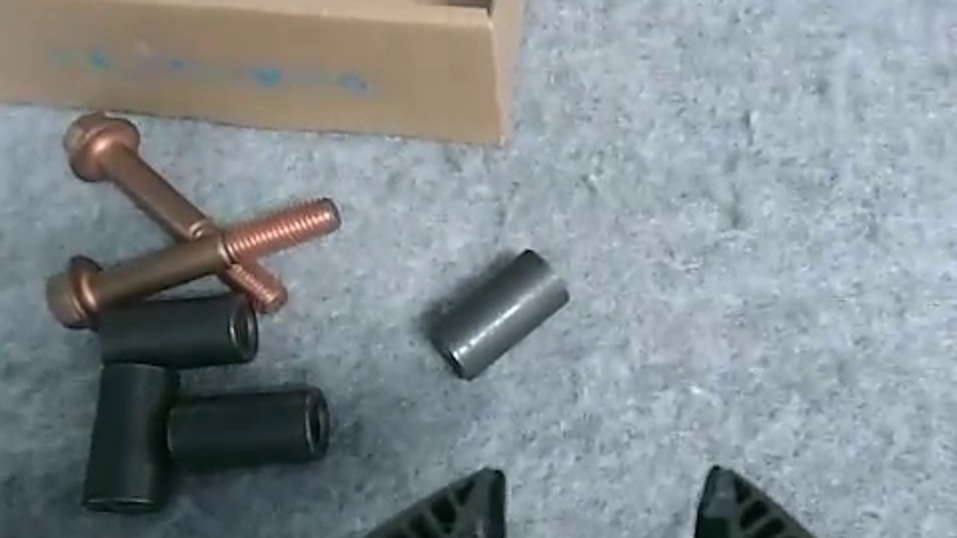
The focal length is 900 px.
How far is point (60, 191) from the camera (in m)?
0.25
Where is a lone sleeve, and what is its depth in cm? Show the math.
Pixel: (498, 311)
Endpoints: (444, 357), (552, 270)
Size in pixels = √((552 - 444)² + (357 - 270)²) = 139 px
Physical size ≈ 3.5 cm
Depth = focal length × physical size / size in pixels = 900 × 3.5 / 139 = 22.7 cm
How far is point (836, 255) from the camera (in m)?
0.24
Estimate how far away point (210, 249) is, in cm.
23.3
